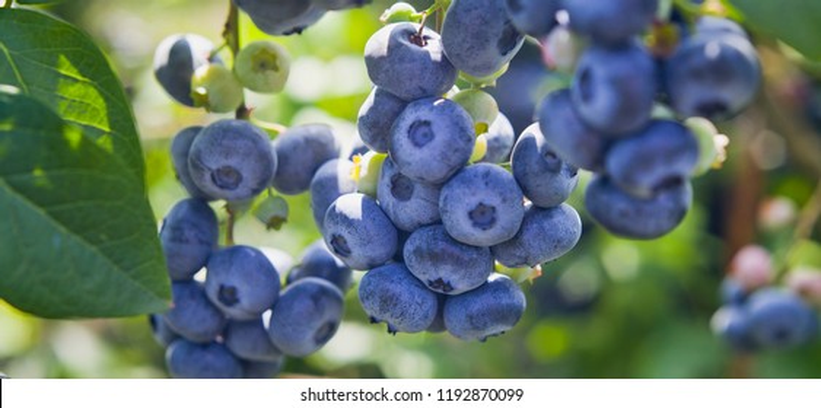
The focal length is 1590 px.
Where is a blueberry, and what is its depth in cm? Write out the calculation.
Location: (637, 209)
Opposite edges: (585, 204), (687, 210)
Size in the image = √((687 - 585)² + (210 - 204)²) = 102 px
Actual size ≈ 1.7 cm
Distance = focal length × actual size / size in the image = 1590 × 1.7 / 102 = 26.5 cm
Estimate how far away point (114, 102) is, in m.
0.308
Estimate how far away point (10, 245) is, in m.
0.280
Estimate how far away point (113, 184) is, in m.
0.281
